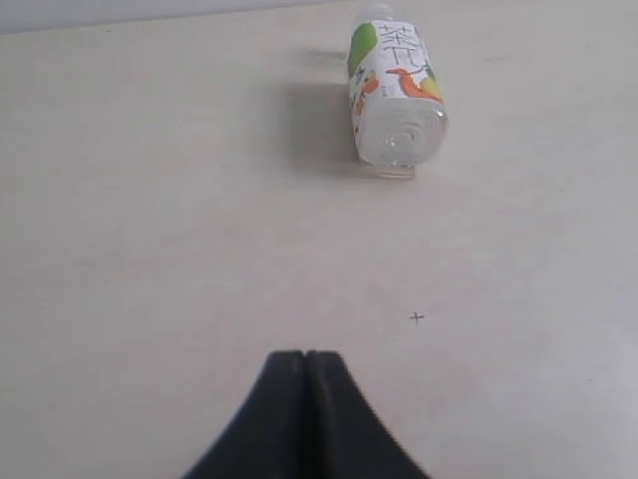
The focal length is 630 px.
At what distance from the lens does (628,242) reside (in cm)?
47.1

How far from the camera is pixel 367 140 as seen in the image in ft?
1.53

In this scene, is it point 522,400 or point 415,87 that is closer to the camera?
point 522,400

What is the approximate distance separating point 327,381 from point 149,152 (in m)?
0.40

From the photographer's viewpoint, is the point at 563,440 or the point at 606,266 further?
the point at 606,266

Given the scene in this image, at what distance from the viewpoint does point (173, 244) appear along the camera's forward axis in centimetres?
41.1

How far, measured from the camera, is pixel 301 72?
22.53 inches

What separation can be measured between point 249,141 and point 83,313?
194mm

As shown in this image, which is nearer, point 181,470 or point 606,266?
point 181,470

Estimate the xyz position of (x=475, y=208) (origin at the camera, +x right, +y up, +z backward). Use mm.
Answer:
(116, 23, -475)

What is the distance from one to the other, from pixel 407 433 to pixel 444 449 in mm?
21

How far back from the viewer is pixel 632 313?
1.389ft

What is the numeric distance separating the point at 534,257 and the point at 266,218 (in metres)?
0.19

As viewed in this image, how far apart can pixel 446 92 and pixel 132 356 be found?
37.5 centimetres

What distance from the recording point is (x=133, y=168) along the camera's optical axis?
45.7cm

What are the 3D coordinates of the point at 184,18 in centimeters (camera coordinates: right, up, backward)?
(-13.1, 21.4, -61.2)

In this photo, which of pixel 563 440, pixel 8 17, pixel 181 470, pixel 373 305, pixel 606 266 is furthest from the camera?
pixel 8 17

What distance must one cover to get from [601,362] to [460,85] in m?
0.30

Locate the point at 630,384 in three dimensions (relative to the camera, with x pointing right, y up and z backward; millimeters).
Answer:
(183, -85, -384)

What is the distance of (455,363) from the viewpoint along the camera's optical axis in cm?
37.6

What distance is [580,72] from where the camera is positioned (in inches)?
24.99

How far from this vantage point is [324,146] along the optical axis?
0.50 m

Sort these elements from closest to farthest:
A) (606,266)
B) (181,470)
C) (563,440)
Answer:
(181,470), (563,440), (606,266)
